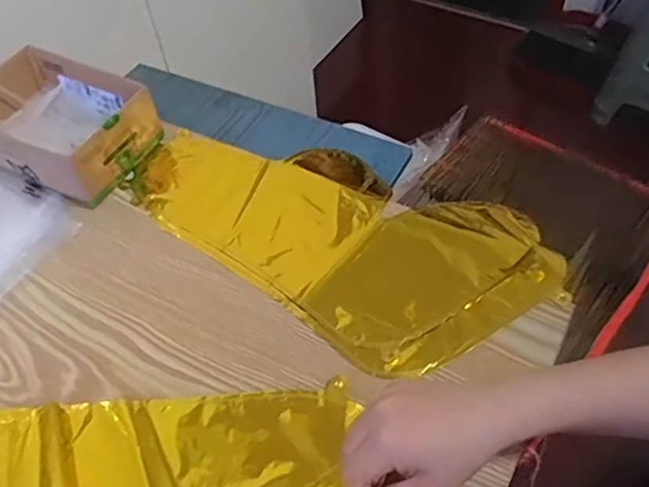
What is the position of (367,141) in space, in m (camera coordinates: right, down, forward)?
(0.049, -0.117, 0.679)

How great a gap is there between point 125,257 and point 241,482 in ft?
0.831

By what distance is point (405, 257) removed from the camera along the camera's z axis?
546 mm

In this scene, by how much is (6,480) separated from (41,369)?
101 millimetres

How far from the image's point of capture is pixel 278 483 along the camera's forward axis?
41.9 cm

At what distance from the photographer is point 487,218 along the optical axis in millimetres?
561

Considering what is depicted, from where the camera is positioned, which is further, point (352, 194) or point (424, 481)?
point (352, 194)

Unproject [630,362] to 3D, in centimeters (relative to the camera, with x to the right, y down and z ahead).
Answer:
(20.5, 8.0, 39.0)

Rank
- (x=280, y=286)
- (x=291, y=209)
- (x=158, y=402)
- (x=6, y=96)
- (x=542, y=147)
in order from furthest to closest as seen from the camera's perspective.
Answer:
(x=542, y=147) > (x=6, y=96) > (x=291, y=209) > (x=280, y=286) > (x=158, y=402)

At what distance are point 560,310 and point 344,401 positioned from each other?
203mm

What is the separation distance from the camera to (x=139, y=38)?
1050 millimetres

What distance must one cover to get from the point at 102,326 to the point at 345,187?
0.896 ft

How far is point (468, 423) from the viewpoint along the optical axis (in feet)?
1.207

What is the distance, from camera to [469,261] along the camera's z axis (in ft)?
1.755

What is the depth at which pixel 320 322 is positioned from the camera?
0.508m

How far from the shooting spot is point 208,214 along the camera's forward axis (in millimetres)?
593

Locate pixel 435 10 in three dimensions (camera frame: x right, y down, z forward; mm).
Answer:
(427, -896, 2289)

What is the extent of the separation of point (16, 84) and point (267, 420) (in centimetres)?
50.3

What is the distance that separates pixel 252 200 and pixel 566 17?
6.664ft

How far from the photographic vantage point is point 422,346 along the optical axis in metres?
0.484

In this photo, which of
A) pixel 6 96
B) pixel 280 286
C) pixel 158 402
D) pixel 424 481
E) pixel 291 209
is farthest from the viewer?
pixel 6 96

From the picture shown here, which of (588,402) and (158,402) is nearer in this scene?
(588,402)
